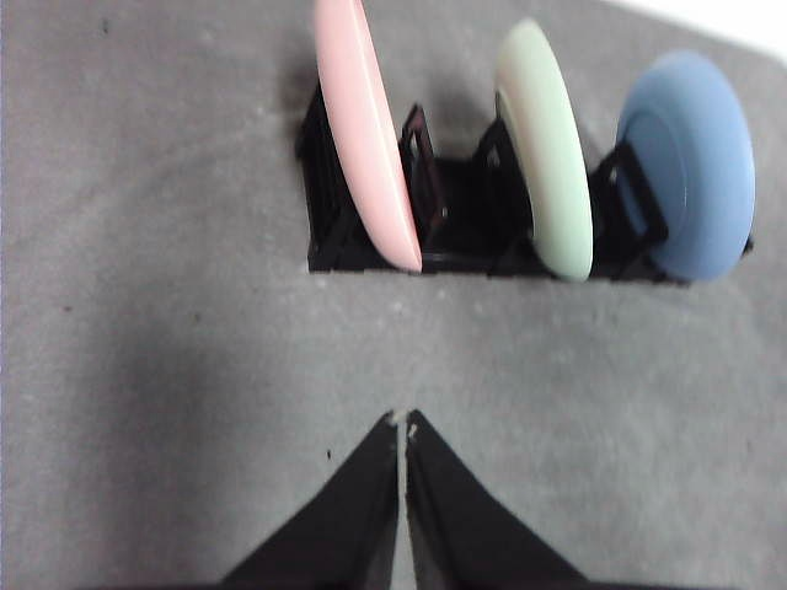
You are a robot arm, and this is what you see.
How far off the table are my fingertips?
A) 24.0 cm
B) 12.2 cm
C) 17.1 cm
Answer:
A
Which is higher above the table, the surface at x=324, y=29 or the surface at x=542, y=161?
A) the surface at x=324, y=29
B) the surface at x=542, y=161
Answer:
A
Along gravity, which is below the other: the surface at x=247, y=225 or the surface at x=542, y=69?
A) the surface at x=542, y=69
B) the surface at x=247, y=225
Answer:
B
